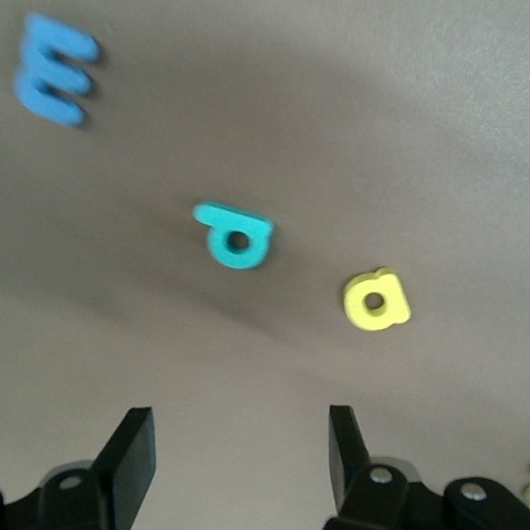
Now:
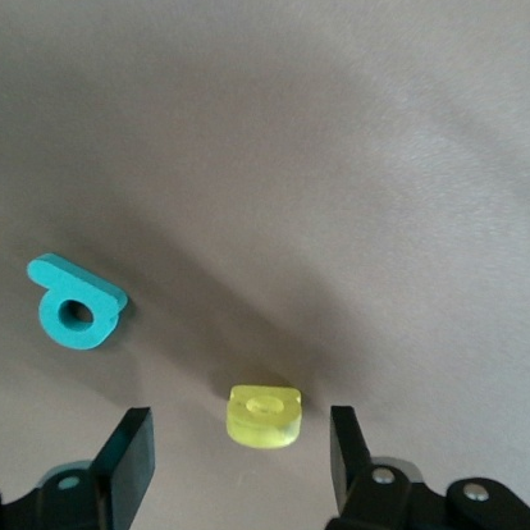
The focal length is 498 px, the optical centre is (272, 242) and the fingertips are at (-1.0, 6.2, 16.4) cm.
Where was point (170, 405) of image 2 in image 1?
[309, 306]
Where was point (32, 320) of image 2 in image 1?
[201, 254]
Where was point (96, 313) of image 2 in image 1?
[253, 237]
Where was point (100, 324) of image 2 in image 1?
[257, 245]
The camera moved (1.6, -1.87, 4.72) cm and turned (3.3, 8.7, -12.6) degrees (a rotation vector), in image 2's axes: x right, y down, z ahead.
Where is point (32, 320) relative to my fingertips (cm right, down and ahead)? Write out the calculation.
Same point in image 1: (201, 254)
Lens distortion: small
With the camera's turn undone = (201, 254) rotated by (-3.3, -8.7, 12.6) degrees = (118, 259)
Disparity in x = 118 - 32 = 86 px
Pixels from centre = 118 - 272 = -154 px
Depth = (focal length * move right - pixels from centre * move ahead) / disparity = (498 * 1.6 - (-154) * 4.72) / 86 = (796.8 - (-726.88)) / 86 = 1523.68 / 86 = 17.7 cm
Right of the camera = (x - centre x) * depth / focal length = (32 - 272) * 17.7 / 498 = -8.5 cm
Down from the camera = (y - centre y) * depth / focal length = (320 - 242) * 17.7 / 498 = 2.8 cm
From the fingertips = (right, down, depth) - fingertips = (-8.5, 2.8, 17.7) - (-1.0, 6.2, 16.4) = (-7.5, -3.4, 1.3) cm
Would the fingertips close on that exact spot? no
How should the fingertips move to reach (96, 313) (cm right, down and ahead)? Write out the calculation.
Same point in image 1: (253, 237)
Lens distortion: small
With the camera's turn undone = (253, 237) rotated by (-3.3, -8.7, 12.6) degrees = (175, 253)
Disparity in x = 175 - 96 = 79 px
Pixels from centre = 175 - 272 = -97 px
Depth = (focal length * move right - pixels from centre * move ahead) / disparity = (498 * 1.6 - (-97) * 4.72) / 79 = (796.8 - (-457.84)) / 79 = 1254.64 / 79 = 15.9 cm
Right of the camera = (x - centre x) * depth / focal length = (96 - 272) * 15.9 / 498 = -5.6 cm
Down from the camera = (y - centre y) * depth / focal length = (313 - 242) * 15.9 / 498 = 2.3 cm
From the fingertips = (right, down, depth) - fingertips = (-5.6, 2.3, 15.9) - (-1.0, 6.2, 16.4) = (-4.6, -3.9, -0.5) cm
Would the fingertips close on that exact spot? no
